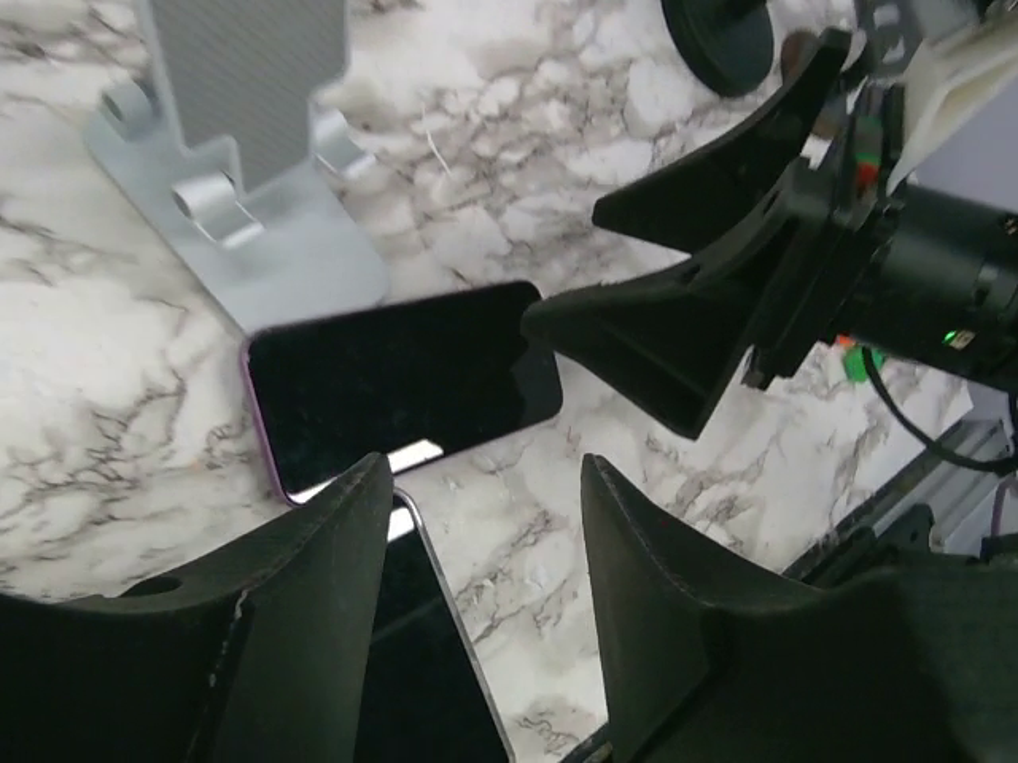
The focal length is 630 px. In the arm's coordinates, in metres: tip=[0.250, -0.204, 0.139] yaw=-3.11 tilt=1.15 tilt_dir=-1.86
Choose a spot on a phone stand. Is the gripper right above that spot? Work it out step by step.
Phone stand: pixel (217, 143)
Going straight down, the gripper lands at: (314, 480)
Offset right in the image: about -0.056 m
Offset up in the image: about 0.095 m
Image right, in the arm's axes = (cos(yaw), sin(yaw)) = (cos(-3.11), sin(-3.11)) = (-1.000, -0.032)
Image up, in the arm's axes = (-sin(yaw), cos(yaw)) = (0.032, -1.000)
Move = offset right * image right + offset up * image up = -0.056 * (-1.000, -0.032) + 0.095 * (0.032, -1.000) = (0.059, -0.093) m
Target = tip + move = (0.250, -0.204) + (0.059, -0.093) = (0.309, -0.297) m
Distance to move = sqrt(0.059^2 + (-0.093)^2) = 0.110 m
Lined up (within 0.02 m)? 0.110 >= 0.02, so no
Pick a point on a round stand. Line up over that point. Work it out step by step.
Round stand: pixel (722, 38)
Going straight down, the gripper lands at: (314, 480)
Offset right in the image: about 0.258 m
Offset up in the image: about 0.307 m
Image right, in the arm's axes = (cos(yaw), sin(yaw)) = (cos(-3.11), sin(-3.11)) = (-1.000, -0.032)
Image up, in the arm's axes = (-sin(yaw), cos(yaw)) = (0.032, -1.000)
Move = offset right * image right + offset up * image up = 0.258 * (-1.000, -0.032) + 0.307 * (0.032, -1.000) = (-0.248, -0.315) m
Target = tip + move = (0.250, -0.204) + (-0.248, -0.315) = (0.002, -0.519) m
Distance to move = sqrt((-0.248)^2 + (-0.315)^2) = 0.401 m
Lined up before moving (within 0.02 m)? 0.401 >= 0.02, so no
